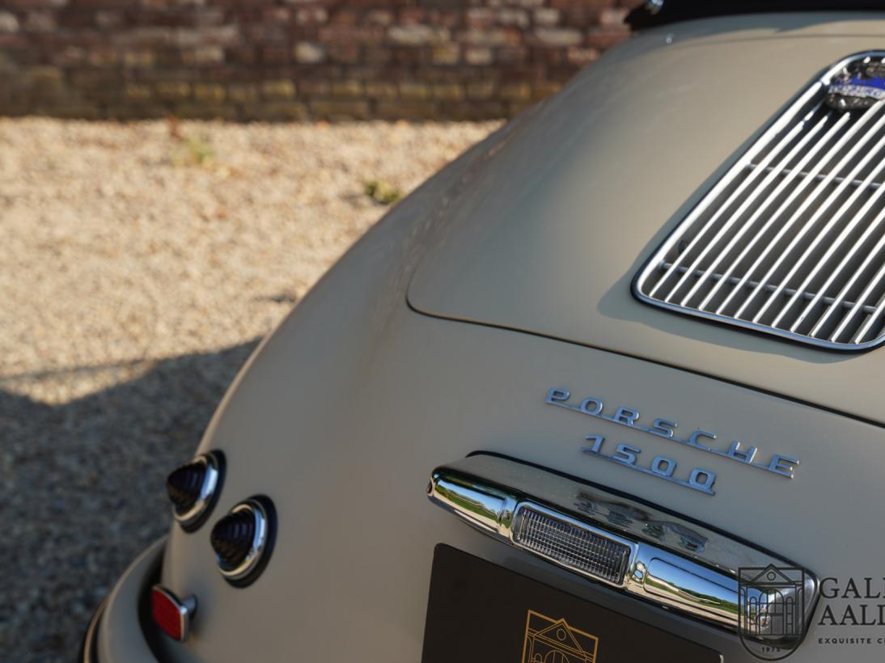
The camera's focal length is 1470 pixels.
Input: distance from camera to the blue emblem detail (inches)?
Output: 54.7
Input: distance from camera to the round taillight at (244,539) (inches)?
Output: 50.2
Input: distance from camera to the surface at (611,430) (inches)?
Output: 44.9
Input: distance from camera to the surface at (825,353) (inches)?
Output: 45.0
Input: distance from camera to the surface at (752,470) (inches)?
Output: 42.9
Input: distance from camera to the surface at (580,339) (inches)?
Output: 47.6
